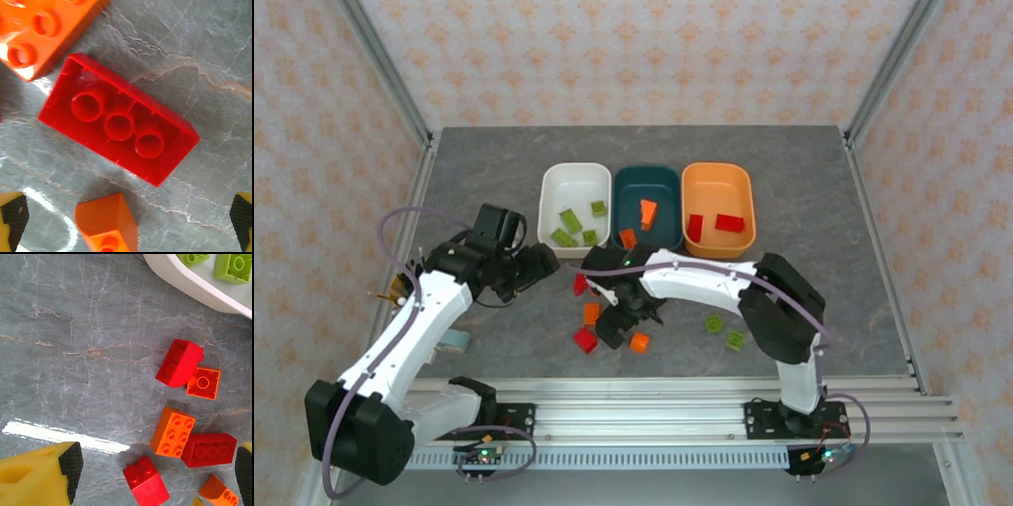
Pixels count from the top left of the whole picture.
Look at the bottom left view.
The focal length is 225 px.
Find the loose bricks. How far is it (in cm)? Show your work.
Location: (173, 430)
Opposite edges: (163, 456), (180, 413)
Size in the image = sqrt((180 - 163)**2 + (456 - 413)**2) = 46 px
Actual size ~ 4.8 cm
Distance = focal length * actual size / size in the image = 225 * 4.8 / 46 = 23.5 cm
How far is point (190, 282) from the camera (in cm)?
17.4
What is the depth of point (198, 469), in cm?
28.7
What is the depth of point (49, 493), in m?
0.067
